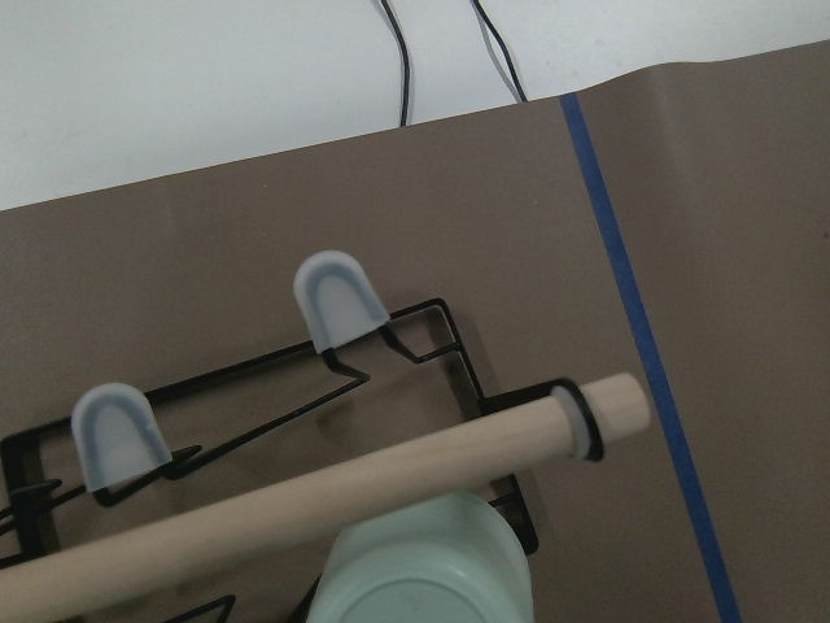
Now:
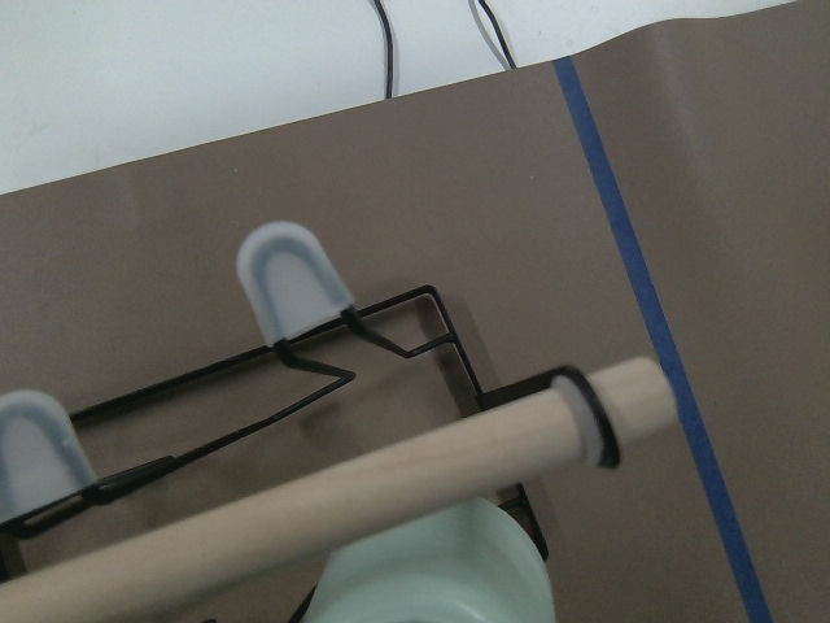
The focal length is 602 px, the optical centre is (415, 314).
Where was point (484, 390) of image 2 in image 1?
[485, 395]
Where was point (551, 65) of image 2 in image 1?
[558, 100]
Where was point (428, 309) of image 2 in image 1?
[436, 319]
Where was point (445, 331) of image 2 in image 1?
[452, 340]
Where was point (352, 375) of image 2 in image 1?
[367, 377]
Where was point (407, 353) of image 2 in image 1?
[418, 359]
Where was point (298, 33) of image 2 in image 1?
[321, 54]
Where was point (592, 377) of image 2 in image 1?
[583, 388]
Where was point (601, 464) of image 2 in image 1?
[588, 457]
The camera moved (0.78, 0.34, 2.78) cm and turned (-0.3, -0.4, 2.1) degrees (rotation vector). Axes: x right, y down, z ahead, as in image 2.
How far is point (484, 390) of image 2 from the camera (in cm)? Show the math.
Same point in image 1: (485, 395)
Lens distortion: small
With the camera's turn undone = (485, 395) rotated by (0.3, 0.4, -2.1) degrees = (492, 389)
Parallax in x = 492 − 484 = 8 px, too small to triangulate
Depth ≈ 28.7 cm
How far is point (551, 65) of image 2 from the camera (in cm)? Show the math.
Same point in image 1: (558, 100)
Lens distortion: small
With the camera's turn undone = (558, 100) rotated by (0.3, 0.4, -2.1) degrees = (555, 91)
Parallax in y = 91 − 65 = 26 px
Pixels from centre = 91 − 314 = -223 px
Depth = (focal length × move down − pixels from centre × move ahead) / parallax = (602 × 0.34 − (-223) × 2.78) / 26 = (204.68 − (-619.94)) / 26 = 824.62 / 26 = 31.7 cm
